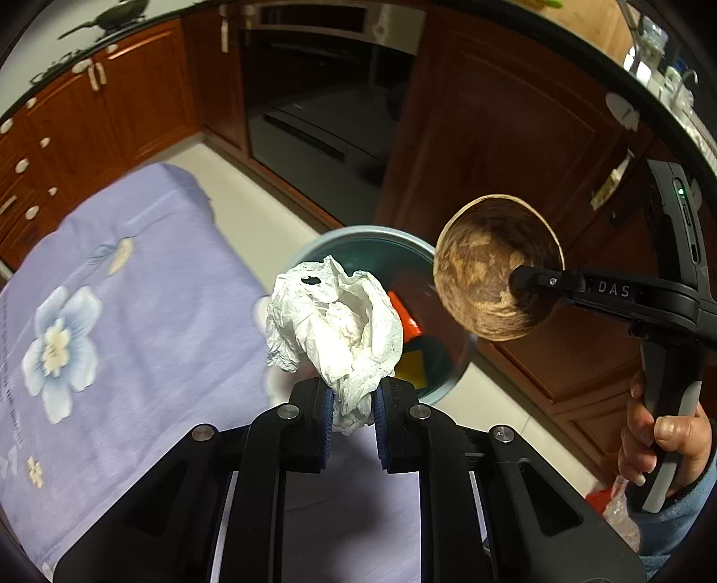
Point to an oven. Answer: <323, 121>
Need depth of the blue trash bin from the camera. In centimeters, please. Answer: roughly 35cm
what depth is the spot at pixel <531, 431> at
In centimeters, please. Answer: roughly 63cm
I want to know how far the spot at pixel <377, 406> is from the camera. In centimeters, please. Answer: roughly 9cm
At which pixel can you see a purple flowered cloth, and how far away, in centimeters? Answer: <135, 314>, 20cm
